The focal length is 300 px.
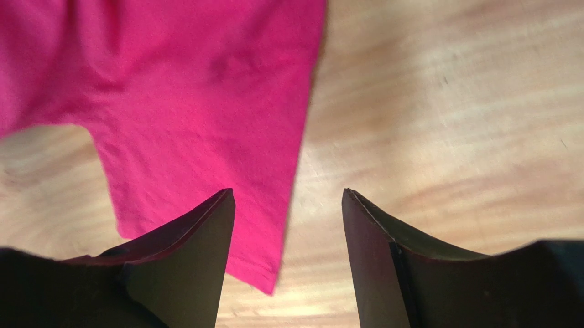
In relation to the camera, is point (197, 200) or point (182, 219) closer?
point (182, 219)

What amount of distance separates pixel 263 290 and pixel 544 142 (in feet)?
0.744

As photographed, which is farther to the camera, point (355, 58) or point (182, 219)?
point (355, 58)

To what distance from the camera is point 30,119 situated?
271 mm

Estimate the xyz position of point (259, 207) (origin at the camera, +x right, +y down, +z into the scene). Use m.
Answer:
(-0.022, 0.034, 0.227)

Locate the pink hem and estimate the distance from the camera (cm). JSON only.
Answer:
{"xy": [251, 274], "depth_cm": 25.5}

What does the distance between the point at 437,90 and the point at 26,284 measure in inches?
7.13

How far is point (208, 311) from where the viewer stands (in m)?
0.103

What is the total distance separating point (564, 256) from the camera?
3.3cm

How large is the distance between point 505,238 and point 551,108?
8.0 centimetres

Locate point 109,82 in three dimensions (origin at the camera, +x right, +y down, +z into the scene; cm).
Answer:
(-14.2, -6.4, 23.2)

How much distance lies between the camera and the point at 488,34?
148 mm

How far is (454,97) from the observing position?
0.162 metres

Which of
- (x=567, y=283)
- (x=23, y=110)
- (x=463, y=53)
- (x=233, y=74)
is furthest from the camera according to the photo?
(x=23, y=110)

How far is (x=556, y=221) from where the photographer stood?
0.550 ft

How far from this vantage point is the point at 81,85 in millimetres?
242

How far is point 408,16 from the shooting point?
0.511ft

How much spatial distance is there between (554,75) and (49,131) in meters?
0.381
